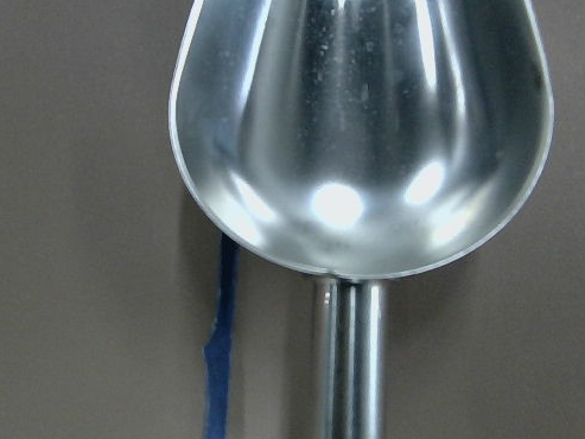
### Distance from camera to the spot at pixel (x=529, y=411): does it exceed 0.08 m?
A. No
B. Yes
B. Yes

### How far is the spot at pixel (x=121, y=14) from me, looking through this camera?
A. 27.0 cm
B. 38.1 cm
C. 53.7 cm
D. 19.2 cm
D. 19.2 cm

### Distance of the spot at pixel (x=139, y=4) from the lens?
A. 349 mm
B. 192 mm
B. 192 mm

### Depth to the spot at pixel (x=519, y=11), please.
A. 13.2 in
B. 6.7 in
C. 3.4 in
B. 6.7 in

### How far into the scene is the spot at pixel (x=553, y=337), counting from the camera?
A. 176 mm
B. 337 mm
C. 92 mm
A. 176 mm

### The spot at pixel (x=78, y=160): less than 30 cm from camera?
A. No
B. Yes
B. Yes

